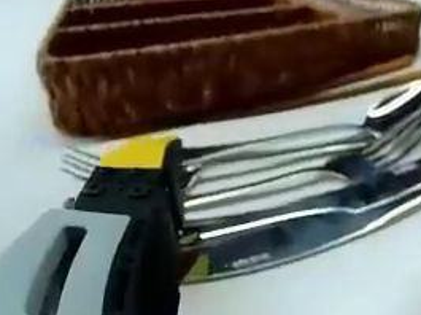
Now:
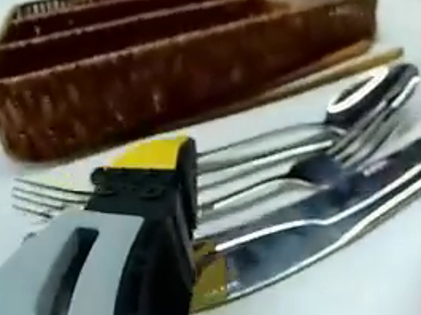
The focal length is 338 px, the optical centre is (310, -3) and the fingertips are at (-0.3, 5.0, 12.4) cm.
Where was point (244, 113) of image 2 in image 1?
[288, 111]
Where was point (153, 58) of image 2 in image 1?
[209, 52]
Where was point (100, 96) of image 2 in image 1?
[155, 83]
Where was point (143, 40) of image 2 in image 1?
[201, 36]
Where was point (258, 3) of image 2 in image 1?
[308, 13]
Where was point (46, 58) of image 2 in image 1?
[106, 43]
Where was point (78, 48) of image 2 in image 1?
[137, 37]
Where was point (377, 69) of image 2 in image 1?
[416, 81]
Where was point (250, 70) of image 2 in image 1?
[297, 73]
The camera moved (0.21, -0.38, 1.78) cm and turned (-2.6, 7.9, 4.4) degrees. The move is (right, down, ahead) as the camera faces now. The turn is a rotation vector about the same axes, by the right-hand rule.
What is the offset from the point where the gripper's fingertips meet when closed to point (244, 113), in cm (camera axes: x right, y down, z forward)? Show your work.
Same point in image 1: (288, 111)
Lens distortion: too large to triangulate
Depth by eye ≈ 20.5 cm
Right of the camera ≈ -4.3 cm
Down from the camera ≈ 7.4 cm
From the fingertips = (right, down, depth) - fingertips = (-4.3, 7.4, 20.5) - (-0.3, 5.0, 12.4) = (-4.0, 2.4, 8.1) cm
Is that point where the fingertips would close? no
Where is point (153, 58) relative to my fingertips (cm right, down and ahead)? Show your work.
Same point in image 1: (209, 52)
Lens distortion: too large to triangulate
Depth by eye ≈ 18.2 cm
Right of the camera ≈ -9.3 cm
Down from the camera ≈ 3.6 cm
From the fingertips = (right, down, depth) - fingertips = (-9.3, 3.6, 18.2) - (-0.3, 5.0, 12.4) = (-9.0, -1.4, 5.8) cm
Is that point where the fingertips would close? no
